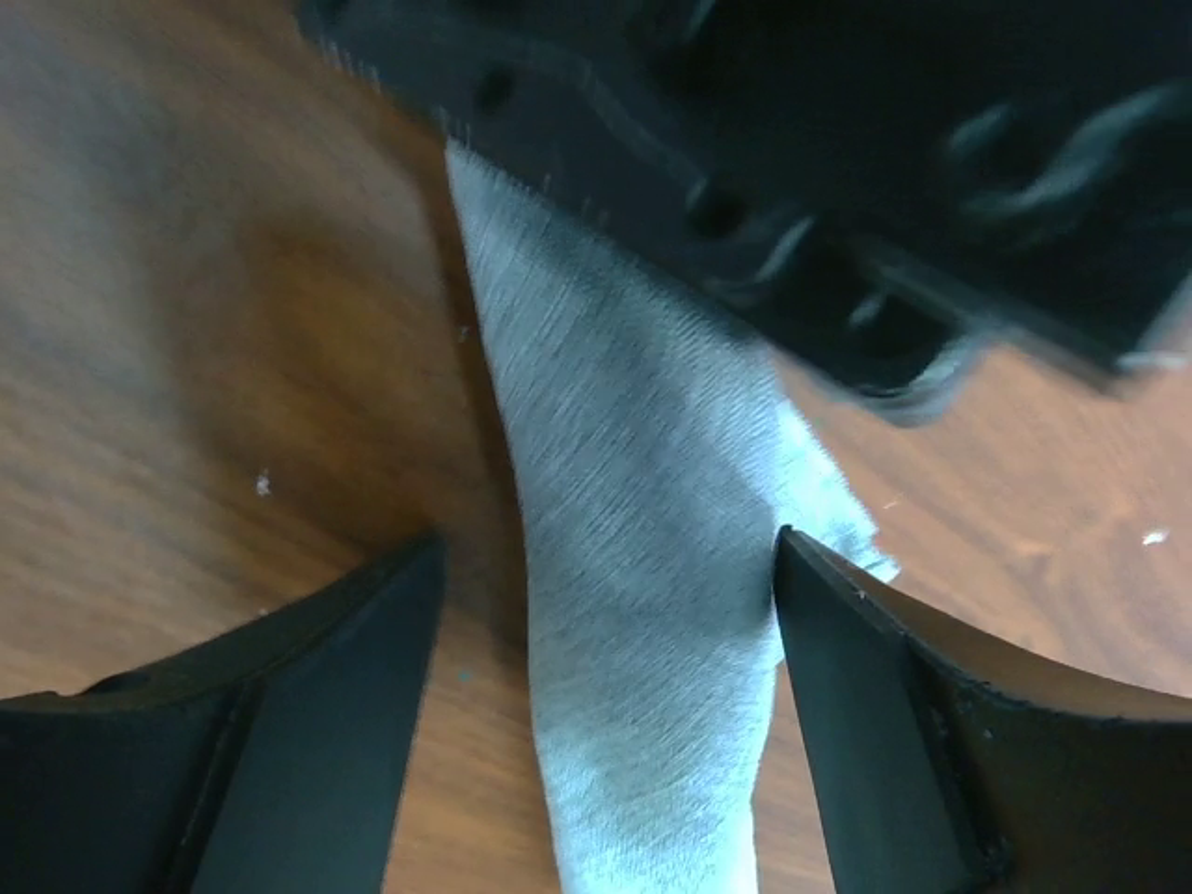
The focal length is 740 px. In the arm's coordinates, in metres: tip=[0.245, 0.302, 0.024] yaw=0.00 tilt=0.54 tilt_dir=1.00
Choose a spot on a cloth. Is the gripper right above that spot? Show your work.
Cloth: at (663, 455)
Going straight down, the gripper lands at: (604, 546)
Error right in the image ≈ 0.012 m
Error up in the image ≈ 0.019 m
Image right, in the arm's axes = (cos(yaw), sin(yaw)) = (cos(0.00), sin(0.00)) = (1.000, 0.000)
Image up, in the arm's axes = (-sin(yaw), cos(yaw)) = (0.000, 1.000)
Move = error right · image right + error up · image up = 0.012 · (1.000, 0.000) + 0.019 · (0.000, 1.000) = (0.012, 0.019) m
Goal = tip + move = (0.245, 0.302) + (0.012, 0.019) = (0.257, 0.321) m
Length of the move = √(0.012² + 0.019²) = 0.022 m
Lined up (within 0.02 m)? 0.022 ≥ 0.02, so no
